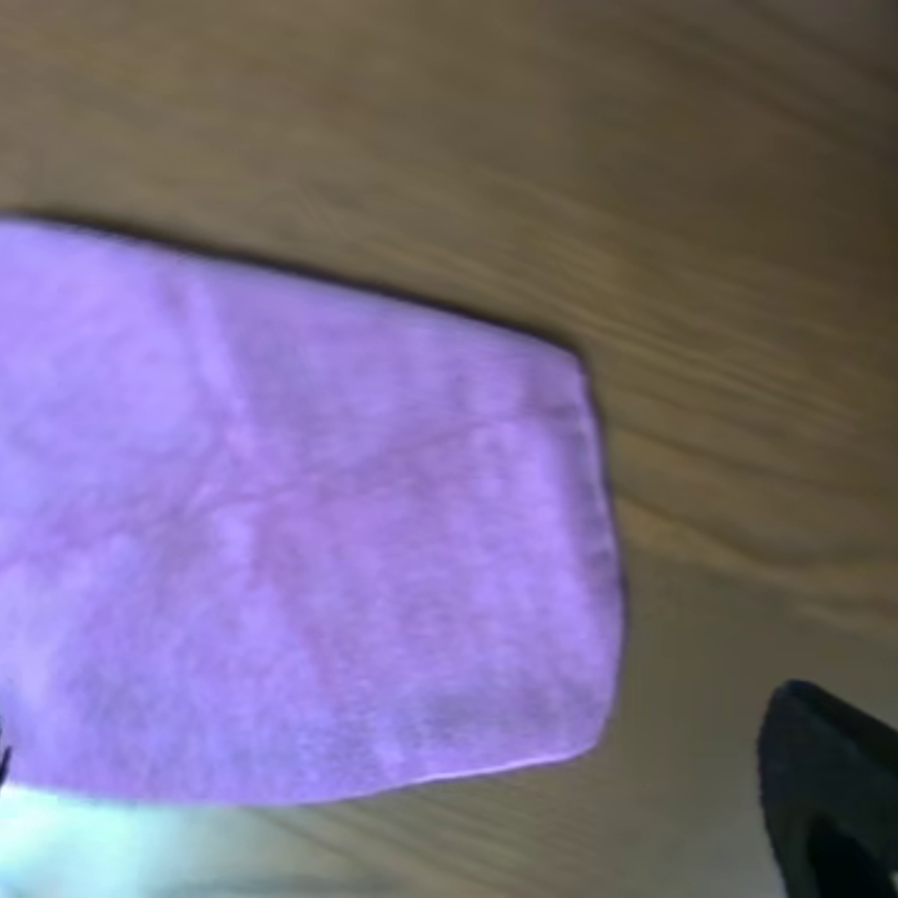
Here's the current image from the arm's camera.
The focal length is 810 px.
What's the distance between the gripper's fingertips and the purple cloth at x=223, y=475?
It's 25.4 centimeters.
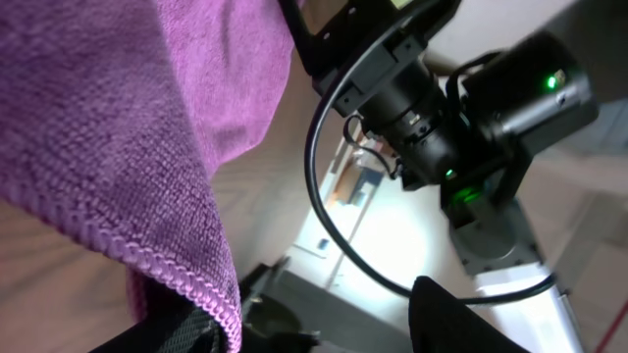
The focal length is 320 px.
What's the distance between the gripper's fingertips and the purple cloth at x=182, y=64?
It's 14.1 centimeters.
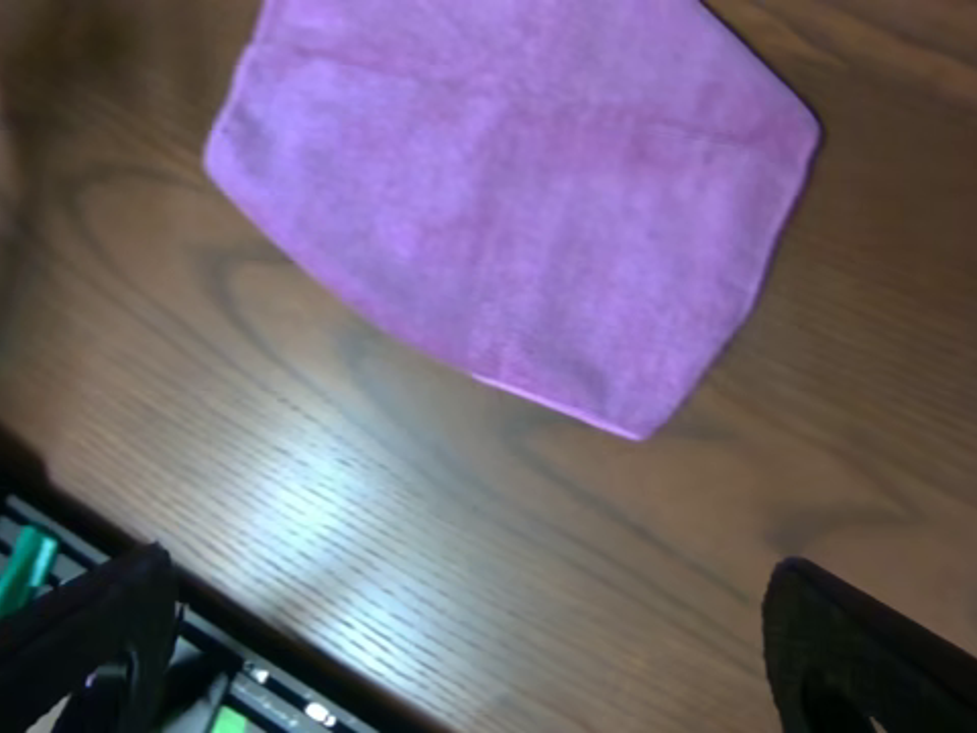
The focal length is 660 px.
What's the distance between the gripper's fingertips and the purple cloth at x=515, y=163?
It's 27.8 centimeters.
